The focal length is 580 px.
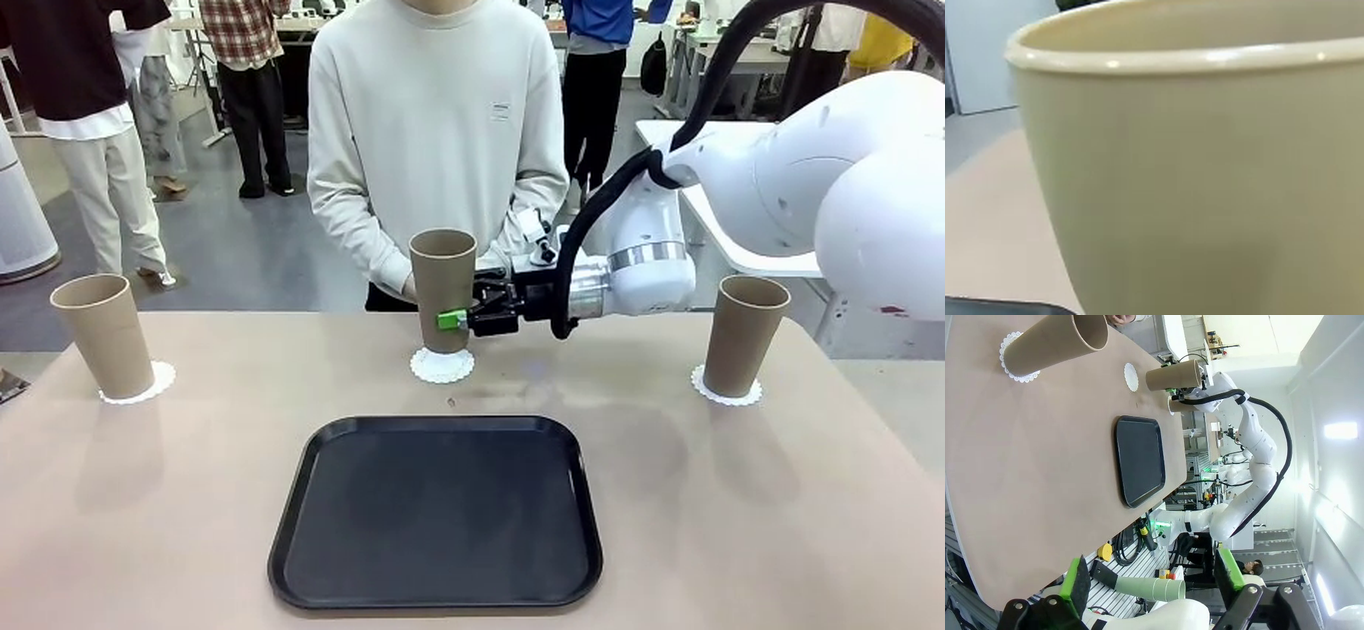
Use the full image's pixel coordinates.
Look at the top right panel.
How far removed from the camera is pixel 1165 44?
120 millimetres

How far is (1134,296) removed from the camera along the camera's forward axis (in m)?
0.077

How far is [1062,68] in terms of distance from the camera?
66 millimetres

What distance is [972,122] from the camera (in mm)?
4266

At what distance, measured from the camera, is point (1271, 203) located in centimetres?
6.4

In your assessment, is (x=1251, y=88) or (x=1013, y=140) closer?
(x=1251, y=88)

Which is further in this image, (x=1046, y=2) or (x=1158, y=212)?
(x=1046, y=2)

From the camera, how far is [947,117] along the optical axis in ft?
14.648

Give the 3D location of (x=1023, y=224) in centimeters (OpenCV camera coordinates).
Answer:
(-12.0, 5.9, 52.1)

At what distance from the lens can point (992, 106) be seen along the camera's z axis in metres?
4.456

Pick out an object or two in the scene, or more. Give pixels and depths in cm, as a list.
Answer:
- cup (1251, 255): 6.8 cm

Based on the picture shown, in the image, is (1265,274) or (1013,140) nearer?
(1265,274)

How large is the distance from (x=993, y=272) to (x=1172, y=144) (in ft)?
1.374

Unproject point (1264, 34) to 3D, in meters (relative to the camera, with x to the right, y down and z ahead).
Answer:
(0.022, -0.026, 0.118)

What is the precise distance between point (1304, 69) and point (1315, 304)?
0.032m

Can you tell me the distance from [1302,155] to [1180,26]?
0.216ft

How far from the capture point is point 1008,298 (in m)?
0.412

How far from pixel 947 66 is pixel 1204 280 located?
4717 millimetres
